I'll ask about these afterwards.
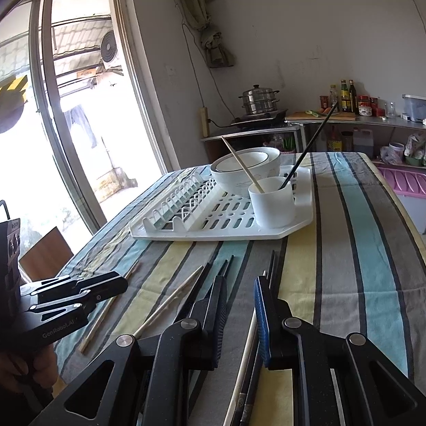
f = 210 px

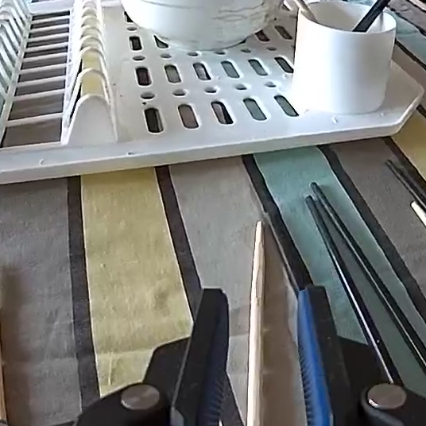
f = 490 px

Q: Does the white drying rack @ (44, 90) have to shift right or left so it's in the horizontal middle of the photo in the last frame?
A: right
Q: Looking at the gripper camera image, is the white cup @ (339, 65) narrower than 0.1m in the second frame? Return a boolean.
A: true
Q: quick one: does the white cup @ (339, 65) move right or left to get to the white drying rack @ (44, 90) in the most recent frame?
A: left
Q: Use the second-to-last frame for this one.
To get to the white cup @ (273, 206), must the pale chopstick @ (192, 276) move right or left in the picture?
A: right
